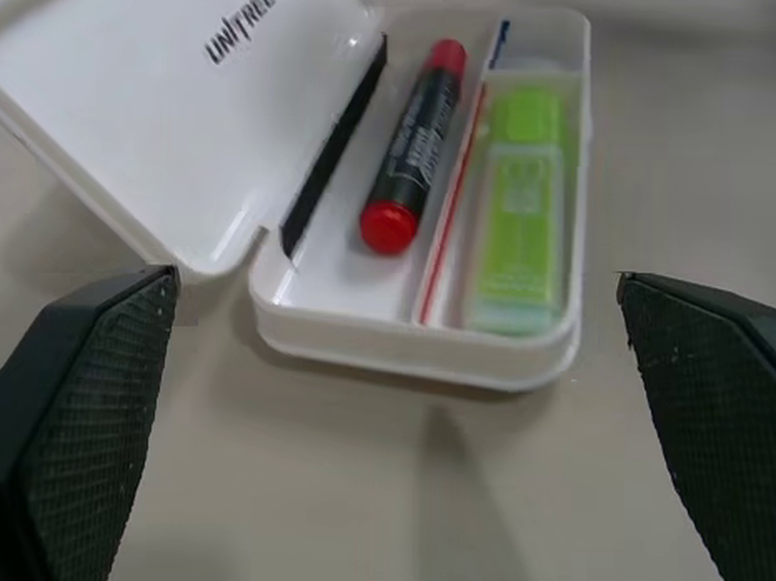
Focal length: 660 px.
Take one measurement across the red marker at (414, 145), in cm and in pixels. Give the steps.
Physical span: about 1.7 cm
Edges: (392, 138), (438, 153)
Span in pixels = sqrt((438 - 392)^2 + (153 - 138)^2) = 48 px
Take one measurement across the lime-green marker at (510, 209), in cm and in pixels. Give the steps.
Physical span: about 2.5 cm
Edges: (478, 206), (561, 214)
Span in pixels = sqrt((561 - 478)^2 + (214 - 206)^2) = 83 px
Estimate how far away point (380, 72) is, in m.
0.278
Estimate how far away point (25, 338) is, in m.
0.071
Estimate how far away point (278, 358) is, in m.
0.187
